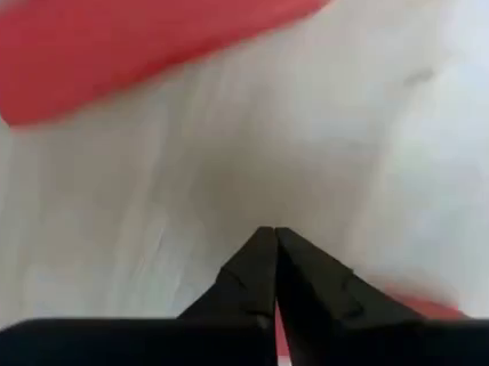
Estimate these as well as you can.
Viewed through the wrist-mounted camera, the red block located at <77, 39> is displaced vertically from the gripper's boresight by 2 inches up.
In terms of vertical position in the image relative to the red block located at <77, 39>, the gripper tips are further down.
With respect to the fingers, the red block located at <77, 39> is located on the left.
